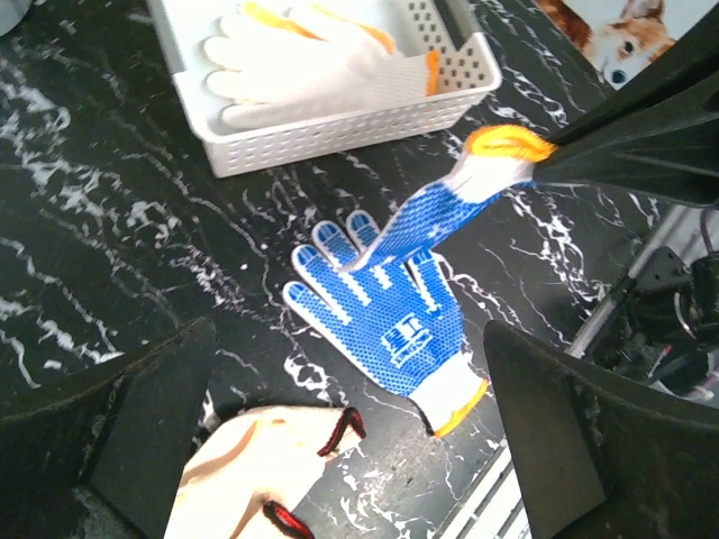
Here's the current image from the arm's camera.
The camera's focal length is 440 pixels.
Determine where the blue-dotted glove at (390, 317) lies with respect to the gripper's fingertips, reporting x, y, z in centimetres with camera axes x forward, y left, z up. (26.7, -3.8, -2.3)
